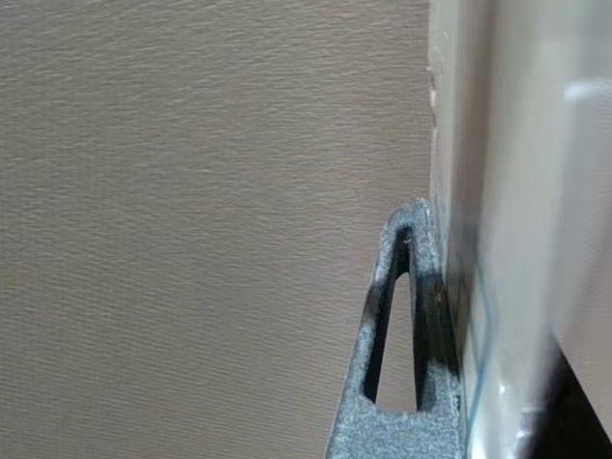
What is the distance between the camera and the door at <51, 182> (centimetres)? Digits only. 13.0
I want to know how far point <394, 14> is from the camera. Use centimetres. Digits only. 12.5
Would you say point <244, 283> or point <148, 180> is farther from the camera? point <244, 283>
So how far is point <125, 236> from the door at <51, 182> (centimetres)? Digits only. 1.7
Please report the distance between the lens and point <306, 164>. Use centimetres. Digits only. 13.8
